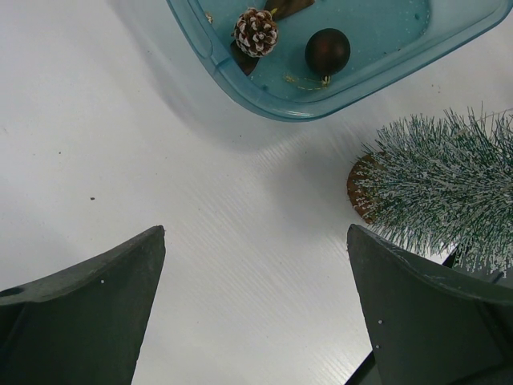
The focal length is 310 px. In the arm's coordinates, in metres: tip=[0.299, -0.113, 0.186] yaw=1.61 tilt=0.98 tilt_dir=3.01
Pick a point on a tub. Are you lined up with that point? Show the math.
Tub: at (240, 76)
Spot straight below the gripper: (215, 226)
Offset right in the picture ≈ 0.010 m
Offset up in the picture ≈ 0.121 m
Picture right, in the arm's axes = (cos(yaw), sin(yaw)) = (cos(1.61), sin(1.61)) = (-0.039, 0.999)
Picture up, in the arm's axes = (-sin(yaw), cos(yaw)) = (-0.999, -0.039)
Move = offset right * picture right + offset up * picture up = 0.010 * (-0.039, 0.999) + 0.121 * (-0.999, -0.039) = (-0.121, 0.005) m
Goal = tip + move = (0.299, -0.113) + (-0.121, 0.005) = (0.178, -0.108) m
Length of the move = sqrt((-0.121)^2 + 0.005^2) = 0.121 m
Lined up (within 0.02 m)? 0.121 >= 0.02, so no
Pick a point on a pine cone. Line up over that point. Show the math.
Pine cone: at (256, 33)
Spot straight below the gripper: (215, 226)
Offset right in the picture ≈ 0.035 m
Offset up in the picture ≈ 0.188 m
Picture right, in the arm's axes = (cos(yaw), sin(yaw)) = (cos(1.61), sin(1.61)) = (-0.039, 0.999)
Picture up, in the arm's axes = (-sin(yaw), cos(yaw)) = (-0.999, -0.039)
Move = offset right * picture right + offset up * picture up = 0.035 * (-0.039, 0.999) + 0.188 * (-0.999, -0.039) = (-0.189, 0.028) m
Goal = tip + move = (0.299, -0.113) + (-0.189, 0.028) = (0.110, -0.085) m
Length of the move = sqrt((-0.189)^2 + 0.028^2) = 0.191 m
Lined up already (within 0.02 m)? 0.191 >= 0.02, so no
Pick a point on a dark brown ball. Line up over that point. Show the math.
Dark brown ball: at (328, 51)
Spot straight below the gripper: (215, 226)
Offset right in the picture ≈ 0.109 m
Offset up in the picture ≈ 0.176 m
Picture right, in the arm's axes = (cos(yaw), sin(yaw)) = (cos(1.61), sin(1.61)) = (-0.039, 0.999)
Picture up, in the arm's axes = (-sin(yaw), cos(yaw)) = (-0.999, -0.039)
Move = offset right * picture right + offset up * picture up = 0.109 * (-0.039, 0.999) + 0.176 * (-0.999, -0.039) = (-0.180, 0.102) m
Goal = tip + move = (0.299, -0.113) + (-0.180, 0.102) = (0.119, -0.011) m
Length of the move = sqrt((-0.180)^2 + 0.102^2) = 0.207 m
Lined up already (within 0.02 m)? 0.207 >= 0.02, so no
